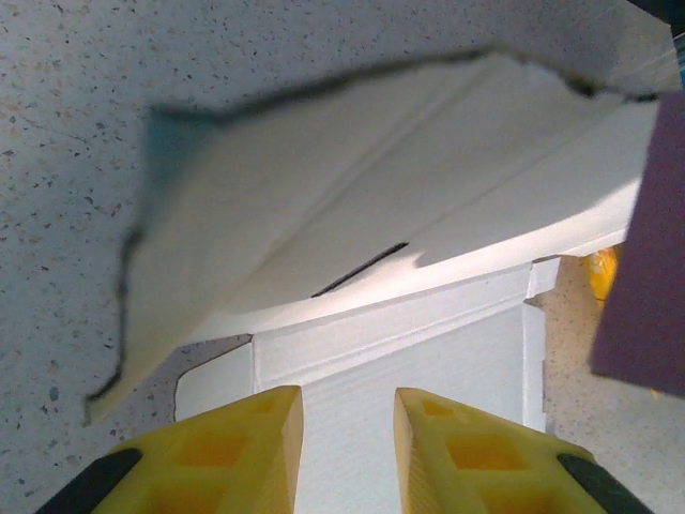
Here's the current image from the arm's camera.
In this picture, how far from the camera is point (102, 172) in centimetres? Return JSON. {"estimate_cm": 19.8}
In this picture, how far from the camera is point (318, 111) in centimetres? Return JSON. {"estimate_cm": 26.6}
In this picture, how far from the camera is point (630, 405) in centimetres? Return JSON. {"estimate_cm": 37.7}
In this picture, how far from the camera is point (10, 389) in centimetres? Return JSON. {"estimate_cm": 16.8}
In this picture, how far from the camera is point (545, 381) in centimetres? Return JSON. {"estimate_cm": 32.5}
